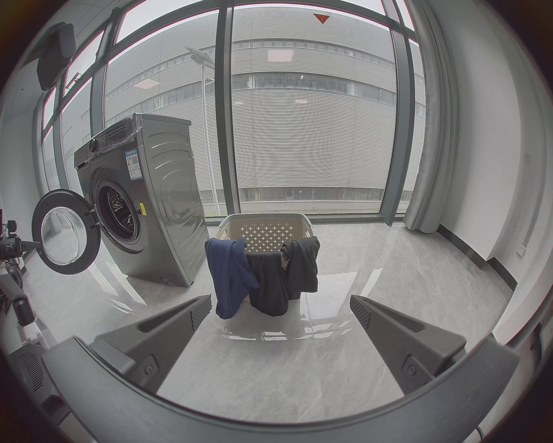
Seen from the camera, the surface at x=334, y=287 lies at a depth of 0.73 m.
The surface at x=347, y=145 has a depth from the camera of 1.11 m.
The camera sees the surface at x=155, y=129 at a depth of 0.43 m.
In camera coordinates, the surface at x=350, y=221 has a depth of 1.36 m.
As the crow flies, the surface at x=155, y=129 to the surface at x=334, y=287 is 1.10 m.
